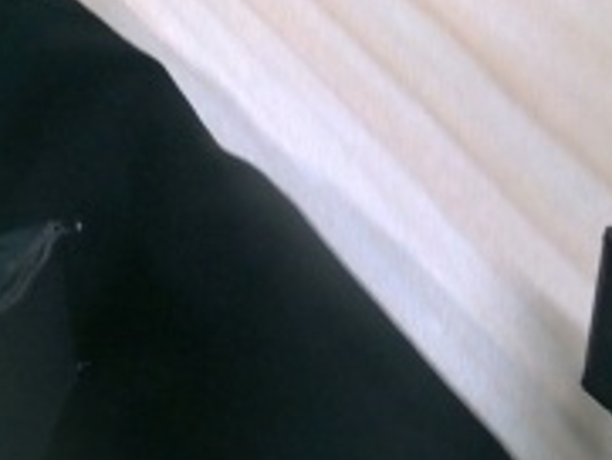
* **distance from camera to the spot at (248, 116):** 14.4 cm.
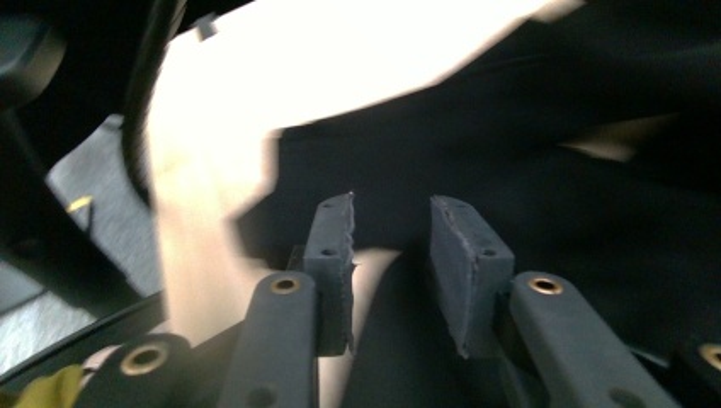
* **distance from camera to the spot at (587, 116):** 20.8 cm.
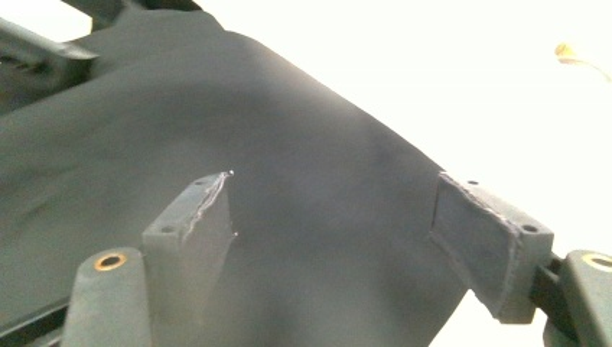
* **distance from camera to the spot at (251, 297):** 11.8 cm.
